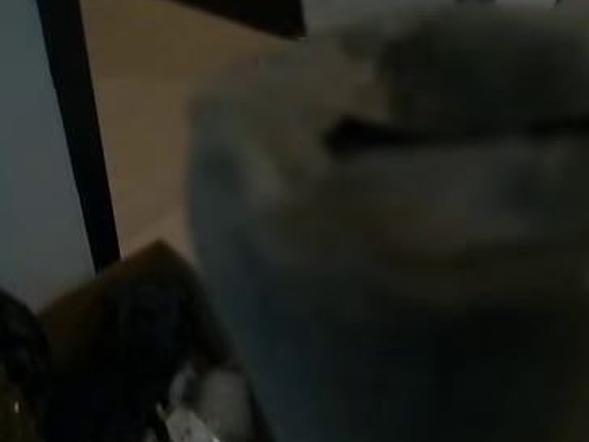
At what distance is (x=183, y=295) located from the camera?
89.1cm

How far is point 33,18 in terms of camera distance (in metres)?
0.583

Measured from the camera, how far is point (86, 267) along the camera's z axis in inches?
33.20

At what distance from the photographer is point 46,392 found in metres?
0.698

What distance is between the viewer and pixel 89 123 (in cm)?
70.7

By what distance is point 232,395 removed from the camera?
0.879 metres

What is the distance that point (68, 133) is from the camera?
691 millimetres

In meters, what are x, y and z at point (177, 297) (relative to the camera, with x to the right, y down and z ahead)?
(-0.153, 0.101, 0.885)

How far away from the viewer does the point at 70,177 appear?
2.399 feet

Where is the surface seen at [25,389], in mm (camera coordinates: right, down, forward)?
(-269, 169, 682)

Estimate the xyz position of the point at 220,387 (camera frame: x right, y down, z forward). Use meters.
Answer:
(-0.098, 0.222, 0.883)

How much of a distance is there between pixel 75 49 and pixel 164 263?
0.334 metres

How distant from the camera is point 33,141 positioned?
0.664 meters
